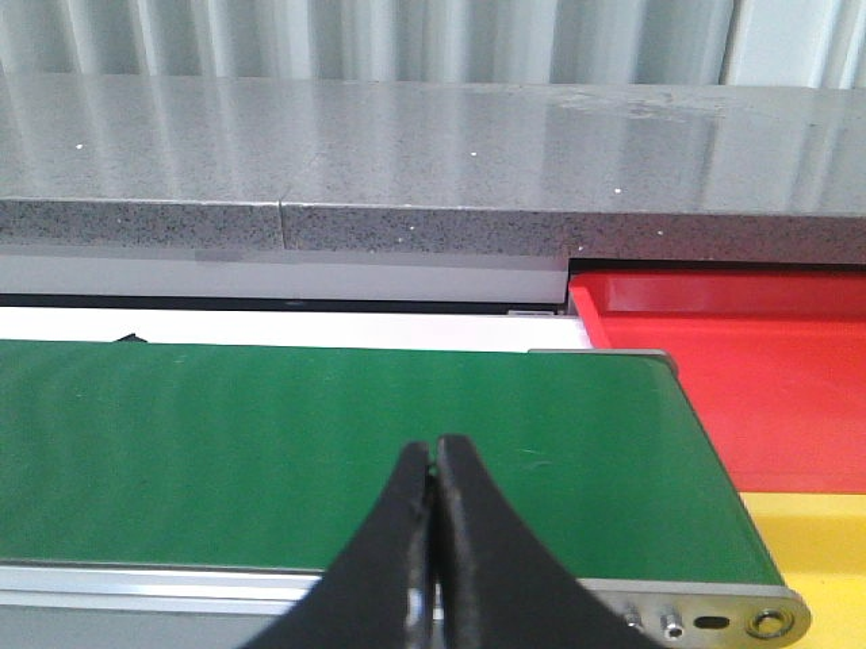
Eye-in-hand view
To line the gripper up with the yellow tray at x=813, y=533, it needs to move 6.9 in to the right.
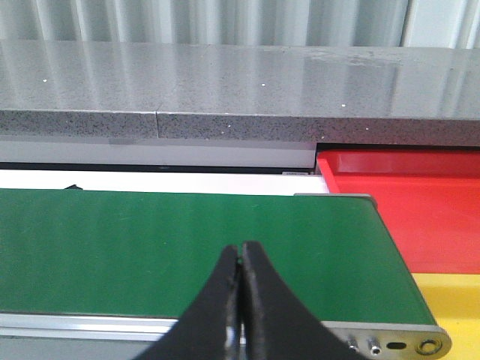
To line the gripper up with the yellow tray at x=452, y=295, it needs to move 6.9 in to the right.
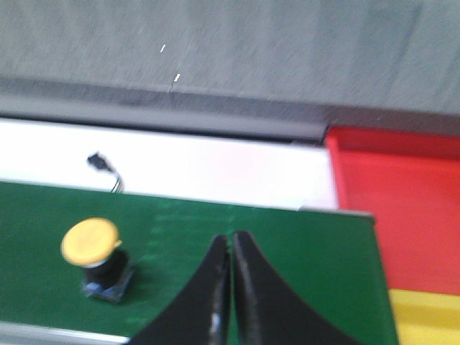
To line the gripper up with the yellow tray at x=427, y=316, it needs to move 7.7 in to the right.
